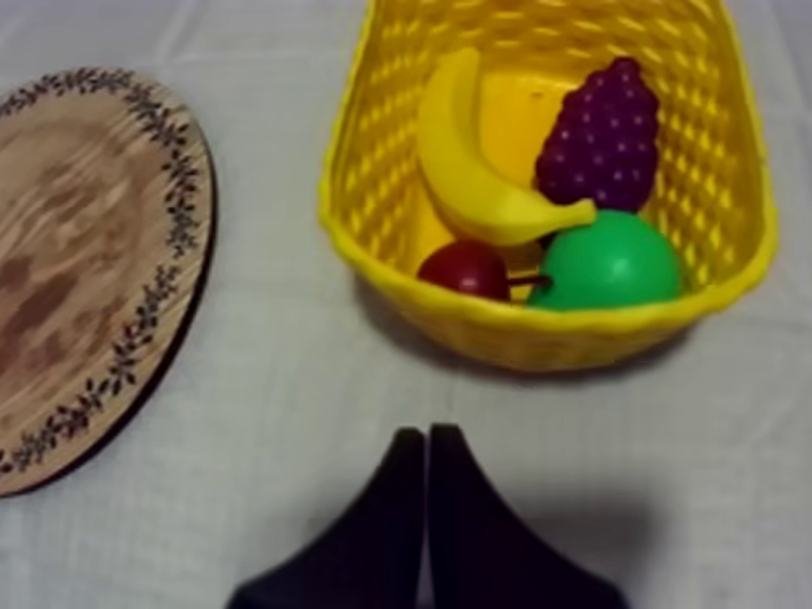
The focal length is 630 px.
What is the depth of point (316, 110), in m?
0.380
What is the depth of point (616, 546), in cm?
27.8
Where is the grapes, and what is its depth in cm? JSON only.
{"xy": [603, 136], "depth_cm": 31.2}
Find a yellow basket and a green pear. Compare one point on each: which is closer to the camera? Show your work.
Yellow basket: at (569, 332), depth ≈ 21.5 cm
Green pear: at (605, 261), depth ≈ 28.0 cm
Depths: 21.5 < 28.0
Closer to the camera: yellow basket
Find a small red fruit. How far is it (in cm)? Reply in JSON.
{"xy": [464, 268], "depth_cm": 28.3}
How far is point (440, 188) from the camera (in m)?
0.327
